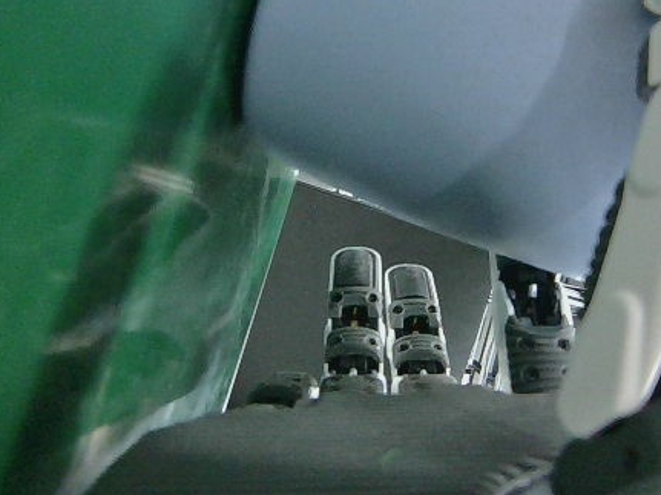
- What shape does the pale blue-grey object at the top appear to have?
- Rounded, with a curved surface
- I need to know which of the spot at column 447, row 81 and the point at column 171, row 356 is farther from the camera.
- the point at column 171, row 356
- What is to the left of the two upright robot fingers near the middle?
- A shiny green surface
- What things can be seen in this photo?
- Robot fingers, a smooth pale blue-grey object, a shiny green surface and a dark grey panel
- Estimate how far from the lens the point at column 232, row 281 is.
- 24.3 cm
